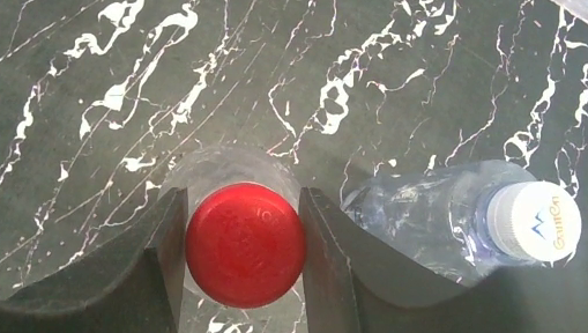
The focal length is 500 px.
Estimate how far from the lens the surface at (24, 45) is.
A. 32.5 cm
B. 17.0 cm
A
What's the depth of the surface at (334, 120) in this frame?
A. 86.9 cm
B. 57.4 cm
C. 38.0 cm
C
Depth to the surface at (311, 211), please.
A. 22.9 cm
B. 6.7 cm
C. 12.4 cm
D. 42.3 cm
C
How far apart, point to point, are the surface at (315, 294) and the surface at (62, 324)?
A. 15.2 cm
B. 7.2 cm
B
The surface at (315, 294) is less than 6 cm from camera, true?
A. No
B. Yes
A
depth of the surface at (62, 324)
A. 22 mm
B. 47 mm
B
